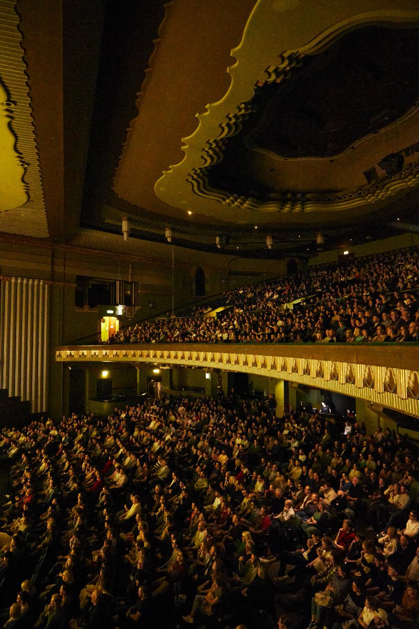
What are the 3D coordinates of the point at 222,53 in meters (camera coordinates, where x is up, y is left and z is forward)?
(3.67, -0.18, 5.65)

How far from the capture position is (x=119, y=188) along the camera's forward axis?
431 inches

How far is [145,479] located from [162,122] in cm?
729

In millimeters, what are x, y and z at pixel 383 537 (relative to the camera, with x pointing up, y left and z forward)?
(-2719, -2130, 4902)

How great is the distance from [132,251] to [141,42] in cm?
1226

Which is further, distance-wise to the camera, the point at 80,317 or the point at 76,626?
the point at 80,317

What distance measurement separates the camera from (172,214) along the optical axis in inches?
523

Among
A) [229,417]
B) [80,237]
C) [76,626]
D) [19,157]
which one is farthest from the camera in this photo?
[80,237]

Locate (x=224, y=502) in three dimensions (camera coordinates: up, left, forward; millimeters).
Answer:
(-3077, -244, 6551)

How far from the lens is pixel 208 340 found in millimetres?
11727

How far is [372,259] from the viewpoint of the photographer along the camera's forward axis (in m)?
16.0

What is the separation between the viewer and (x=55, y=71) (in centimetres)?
520

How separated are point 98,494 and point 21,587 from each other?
2.94 metres

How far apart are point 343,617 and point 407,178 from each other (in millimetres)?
9818

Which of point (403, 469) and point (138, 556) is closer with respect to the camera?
point (138, 556)

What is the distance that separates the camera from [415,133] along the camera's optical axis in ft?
29.0

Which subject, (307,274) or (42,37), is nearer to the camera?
(42,37)

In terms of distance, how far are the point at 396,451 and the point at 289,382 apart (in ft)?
20.8

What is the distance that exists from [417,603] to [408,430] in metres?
6.62

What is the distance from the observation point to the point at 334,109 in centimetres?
820

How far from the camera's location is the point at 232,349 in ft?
32.8

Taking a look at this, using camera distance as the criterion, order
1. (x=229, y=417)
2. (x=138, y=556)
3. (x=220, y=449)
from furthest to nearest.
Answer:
1. (x=229, y=417)
2. (x=220, y=449)
3. (x=138, y=556)

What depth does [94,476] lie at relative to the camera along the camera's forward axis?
8.87m
